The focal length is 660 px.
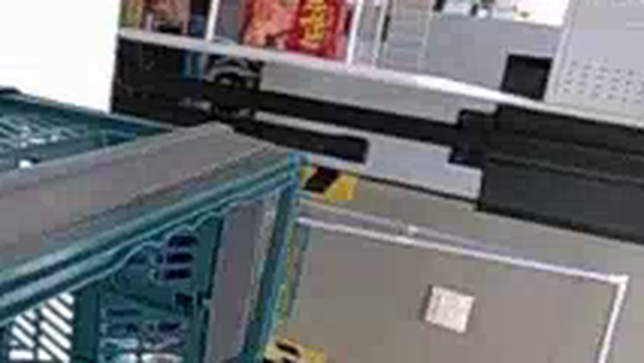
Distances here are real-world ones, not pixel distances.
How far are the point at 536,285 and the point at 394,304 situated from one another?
1.436ft

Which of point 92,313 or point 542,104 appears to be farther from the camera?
point 542,104

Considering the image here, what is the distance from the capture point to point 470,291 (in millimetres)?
2213

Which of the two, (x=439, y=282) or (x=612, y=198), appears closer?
(x=612, y=198)

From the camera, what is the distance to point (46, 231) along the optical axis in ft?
0.727

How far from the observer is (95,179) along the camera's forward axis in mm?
277

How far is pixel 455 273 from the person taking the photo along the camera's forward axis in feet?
7.282

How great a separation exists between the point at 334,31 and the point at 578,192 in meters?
0.586

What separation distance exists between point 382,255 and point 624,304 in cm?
70.5

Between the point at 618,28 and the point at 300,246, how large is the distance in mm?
1150

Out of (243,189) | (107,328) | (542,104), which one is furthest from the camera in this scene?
(542,104)

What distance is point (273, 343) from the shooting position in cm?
240.0

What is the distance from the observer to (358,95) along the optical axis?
223.1cm

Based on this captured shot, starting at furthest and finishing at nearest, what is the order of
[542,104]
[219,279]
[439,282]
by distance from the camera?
[439,282], [542,104], [219,279]

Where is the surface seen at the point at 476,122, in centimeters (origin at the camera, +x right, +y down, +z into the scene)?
(29.6, -11.7, 136.8)

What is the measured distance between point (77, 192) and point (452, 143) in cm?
118.1

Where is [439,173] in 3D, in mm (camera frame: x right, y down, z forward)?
(369, -25, 2230)

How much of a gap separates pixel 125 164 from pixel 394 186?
1968 mm

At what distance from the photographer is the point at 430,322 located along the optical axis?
2.254 m

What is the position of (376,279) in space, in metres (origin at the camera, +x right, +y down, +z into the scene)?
(0.172, 0.332, 2.287)

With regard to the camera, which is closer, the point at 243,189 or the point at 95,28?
the point at 243,189

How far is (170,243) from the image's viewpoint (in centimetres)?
47.3

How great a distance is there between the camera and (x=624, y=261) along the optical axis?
6.817ft
